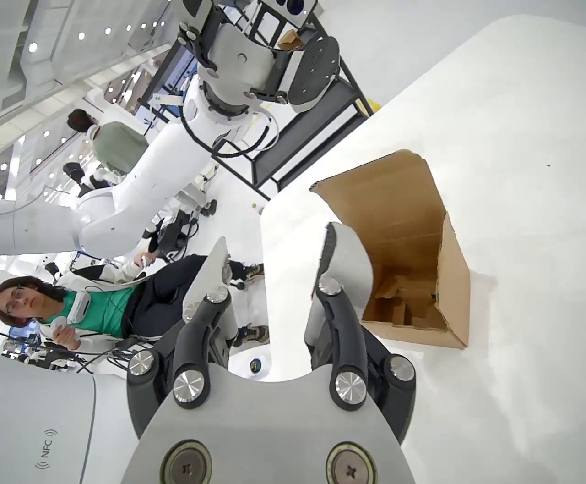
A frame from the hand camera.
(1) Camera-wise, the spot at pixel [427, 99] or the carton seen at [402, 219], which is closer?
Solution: The carton seen at [402, 219].
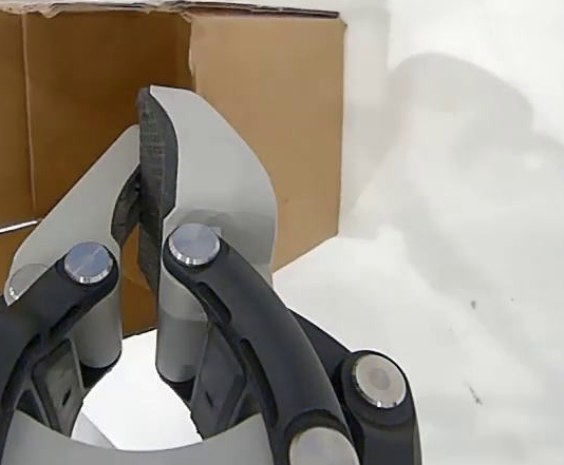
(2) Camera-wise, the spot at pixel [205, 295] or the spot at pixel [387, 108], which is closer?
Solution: The spot at pixel [205, 295].
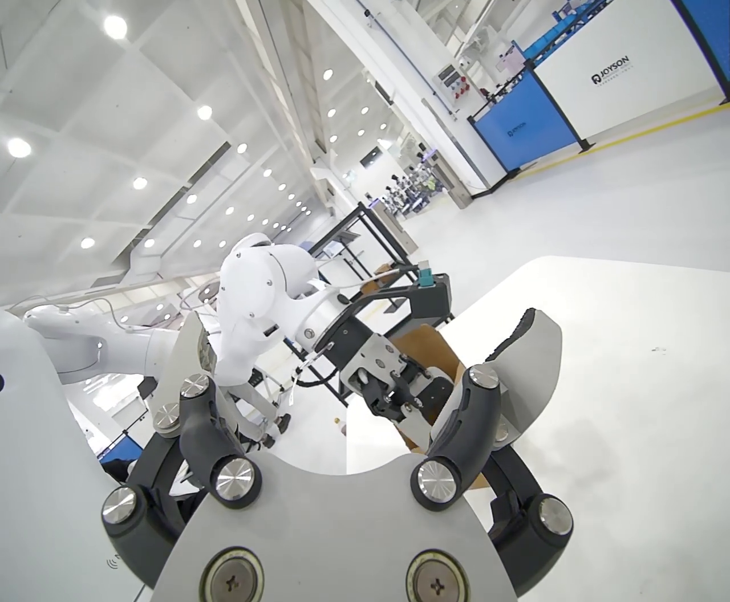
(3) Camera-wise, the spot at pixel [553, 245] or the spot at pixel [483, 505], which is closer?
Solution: The spot at pixel [483, 505].
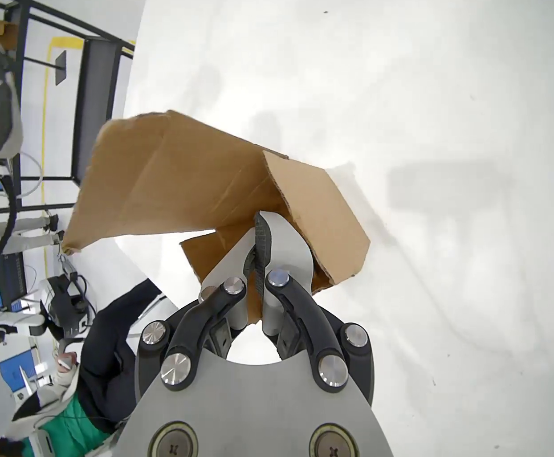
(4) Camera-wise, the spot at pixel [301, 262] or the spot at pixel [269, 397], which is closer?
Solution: The spot at pixel [269, 397].
